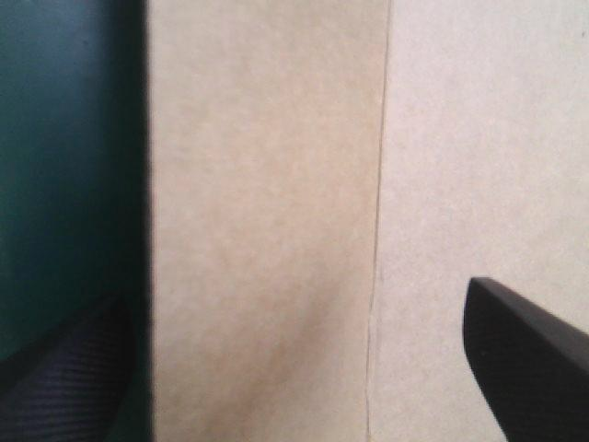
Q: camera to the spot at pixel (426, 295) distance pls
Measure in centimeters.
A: It's about 19.0 centimeters away.
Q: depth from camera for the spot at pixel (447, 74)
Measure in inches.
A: About 6.9 inches from the camera.
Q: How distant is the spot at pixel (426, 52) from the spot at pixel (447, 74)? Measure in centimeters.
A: It comes to 1.3 centimeters.
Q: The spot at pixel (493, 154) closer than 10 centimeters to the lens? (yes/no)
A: No.
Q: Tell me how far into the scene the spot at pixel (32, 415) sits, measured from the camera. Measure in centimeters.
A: I'd estimate 7.7 centimeters.
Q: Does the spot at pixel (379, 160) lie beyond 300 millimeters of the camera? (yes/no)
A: No.
